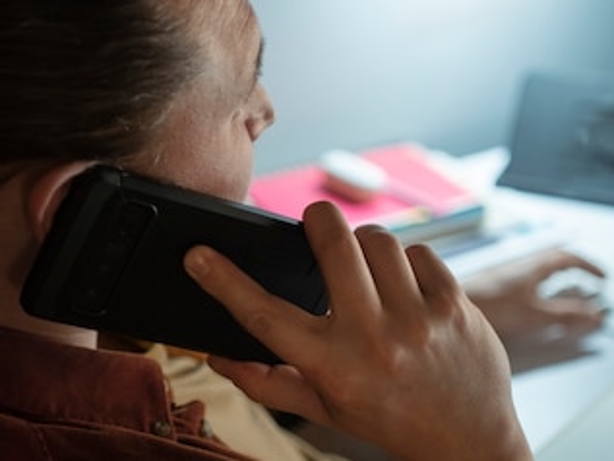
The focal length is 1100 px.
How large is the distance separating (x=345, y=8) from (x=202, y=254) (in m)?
0.78

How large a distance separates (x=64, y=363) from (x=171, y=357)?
0.37 meters

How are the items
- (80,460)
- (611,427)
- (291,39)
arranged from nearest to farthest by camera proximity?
(80,460) < (611,427) < (291,39)

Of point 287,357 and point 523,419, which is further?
point 523,419

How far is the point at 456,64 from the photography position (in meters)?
1.59

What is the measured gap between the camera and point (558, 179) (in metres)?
1.47

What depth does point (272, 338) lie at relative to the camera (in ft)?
2.28

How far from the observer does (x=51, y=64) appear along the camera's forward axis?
632 mm

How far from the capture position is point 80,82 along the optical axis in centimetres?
64

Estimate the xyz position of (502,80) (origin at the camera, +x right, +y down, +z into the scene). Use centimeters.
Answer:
(29, -22, 165)

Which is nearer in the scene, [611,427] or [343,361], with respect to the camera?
[343,361]

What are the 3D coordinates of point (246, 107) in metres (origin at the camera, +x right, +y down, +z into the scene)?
(-0.04, -0.09, 0.77)

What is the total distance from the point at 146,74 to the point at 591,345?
0.65 m

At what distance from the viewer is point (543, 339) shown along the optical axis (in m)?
1.15

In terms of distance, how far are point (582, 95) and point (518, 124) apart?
100mm

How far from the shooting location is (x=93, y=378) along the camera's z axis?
701 millimetres

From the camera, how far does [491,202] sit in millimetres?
1436

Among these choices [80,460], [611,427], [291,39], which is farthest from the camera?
[291,39]

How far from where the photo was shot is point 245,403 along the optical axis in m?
1.06

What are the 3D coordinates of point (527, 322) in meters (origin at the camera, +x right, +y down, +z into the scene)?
(0.23, 0.09, 1.15)

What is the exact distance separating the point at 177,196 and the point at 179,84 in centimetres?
7

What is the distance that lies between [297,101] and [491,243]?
0.32 metres
